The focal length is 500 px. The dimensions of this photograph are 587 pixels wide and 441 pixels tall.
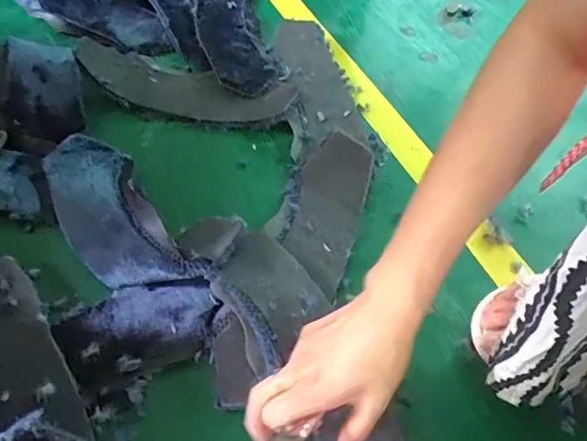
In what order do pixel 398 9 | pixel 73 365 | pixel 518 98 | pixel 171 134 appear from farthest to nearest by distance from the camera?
pixel 398 9
pixel 171 134
pixel 73 365
pixel 518 98

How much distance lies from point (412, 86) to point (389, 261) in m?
0.417

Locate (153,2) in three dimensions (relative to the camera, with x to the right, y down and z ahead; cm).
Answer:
(-19.9, -31.0, 70.9)

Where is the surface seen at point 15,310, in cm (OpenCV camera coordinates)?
(-25.9, 8.4, 46.5)

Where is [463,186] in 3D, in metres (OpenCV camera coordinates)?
(0.119, -0.024, 0.348)

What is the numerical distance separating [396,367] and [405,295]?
0.051 m

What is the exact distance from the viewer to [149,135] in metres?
0.634

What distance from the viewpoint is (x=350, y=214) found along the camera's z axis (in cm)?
54.7

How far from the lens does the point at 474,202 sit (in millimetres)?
351

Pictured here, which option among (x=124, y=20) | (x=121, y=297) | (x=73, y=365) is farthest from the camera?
(x=124, y=20)

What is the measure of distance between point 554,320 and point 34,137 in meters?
0.562

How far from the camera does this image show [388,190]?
0.583 m

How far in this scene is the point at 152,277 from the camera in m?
0.479

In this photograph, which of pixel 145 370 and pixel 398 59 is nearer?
pixel 145 370

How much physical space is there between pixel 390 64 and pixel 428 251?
18.57 inches

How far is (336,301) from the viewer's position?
50.1 cm

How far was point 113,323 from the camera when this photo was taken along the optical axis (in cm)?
47.0

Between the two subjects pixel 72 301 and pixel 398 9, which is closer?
pixel 72 301

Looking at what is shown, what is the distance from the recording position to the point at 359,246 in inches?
20.78

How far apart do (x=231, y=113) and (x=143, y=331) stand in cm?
29.2

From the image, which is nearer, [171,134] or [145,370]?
[145,370]

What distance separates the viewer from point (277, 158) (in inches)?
24.80

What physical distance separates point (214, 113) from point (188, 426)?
1.201 ft
